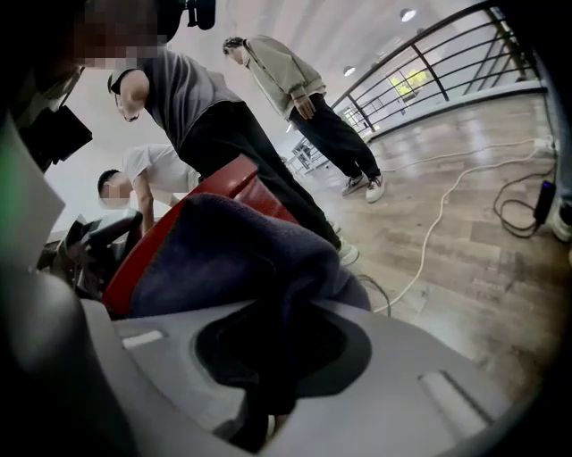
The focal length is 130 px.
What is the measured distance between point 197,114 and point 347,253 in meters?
0.82

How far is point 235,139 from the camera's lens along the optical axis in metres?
0.38

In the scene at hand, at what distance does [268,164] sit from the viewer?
48.6 cm

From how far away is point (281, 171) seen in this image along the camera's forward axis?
522 millimetres

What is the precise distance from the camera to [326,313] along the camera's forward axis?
0.07 metres

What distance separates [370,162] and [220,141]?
91.7cm

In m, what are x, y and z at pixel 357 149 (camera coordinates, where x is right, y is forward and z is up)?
(0.475, 0.752, 0.514)

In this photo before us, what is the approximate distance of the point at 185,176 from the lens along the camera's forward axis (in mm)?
682

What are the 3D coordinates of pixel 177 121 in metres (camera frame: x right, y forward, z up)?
(-0.352, 0.301, 0.347)

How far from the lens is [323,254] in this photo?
96 mm

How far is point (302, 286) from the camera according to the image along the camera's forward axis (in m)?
0.09

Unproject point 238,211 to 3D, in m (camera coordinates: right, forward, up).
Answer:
(-0.032, 0.090, 0.011)

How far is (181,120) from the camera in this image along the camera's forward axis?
11.81 inches

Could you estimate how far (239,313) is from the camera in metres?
0.07
